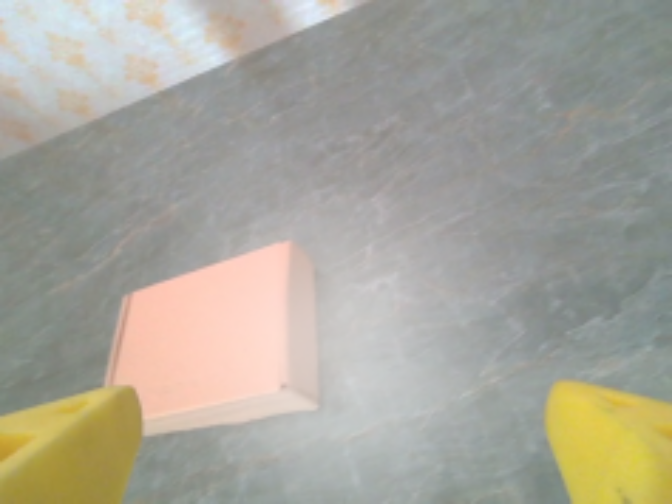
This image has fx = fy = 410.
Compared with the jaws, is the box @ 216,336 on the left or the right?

left

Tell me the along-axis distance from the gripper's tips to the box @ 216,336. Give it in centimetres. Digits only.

14.8

